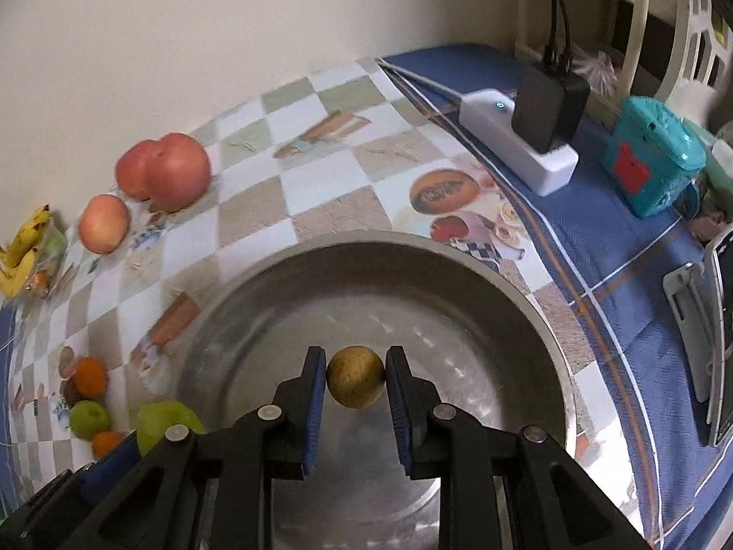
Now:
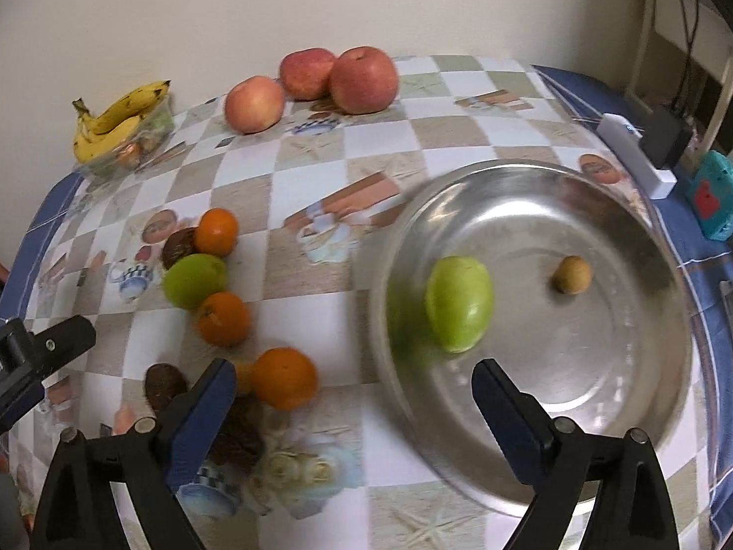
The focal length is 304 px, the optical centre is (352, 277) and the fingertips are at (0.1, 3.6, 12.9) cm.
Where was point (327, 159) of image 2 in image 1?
[150, 283]
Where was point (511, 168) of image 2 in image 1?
[276, 265]
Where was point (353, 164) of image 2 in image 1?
[166, 286]
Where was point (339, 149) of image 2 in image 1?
[158, 267]
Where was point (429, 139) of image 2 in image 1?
[228, 231]
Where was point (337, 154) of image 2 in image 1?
[157, 274]
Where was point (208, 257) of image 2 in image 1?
[87, 404]
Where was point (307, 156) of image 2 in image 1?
[138, 280]
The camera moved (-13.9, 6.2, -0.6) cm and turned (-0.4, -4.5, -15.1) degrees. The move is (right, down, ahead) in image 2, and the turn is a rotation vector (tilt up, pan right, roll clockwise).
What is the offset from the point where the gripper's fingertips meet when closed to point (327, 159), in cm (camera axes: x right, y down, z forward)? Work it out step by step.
Same point in image 1: (150, 283)
Lens distortion: too large to triangulate
Depth by eye ≈ 25.5 cm
Right of the camera ≈ -2.2 cm
Down from the camera ≈ -10.5 cm
From the fingertips = (right, down, depth) - fingertips = (-2.2, -10.5, 25.5) - (0.1, 3.6, 12.9) = (-2.3, -14.1, 12.6) cm
Between the fingers? no
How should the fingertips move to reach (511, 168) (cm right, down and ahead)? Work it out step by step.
Same point in image 1: (276, 265)
Lens distortion: too large to triangulate
Depth by eye ≈ 18.9 cm
Right of the camera ≈ 11.6 cm
Down from the camera ≈ -7.9 cm
From the fingertips = (right, down, depth) - fingertips = (11.6, -7.9, 18.9) - (0.1, 3.6, 12.9) = (11.5, -11.5, 6.0) cm
Between the fingers? no
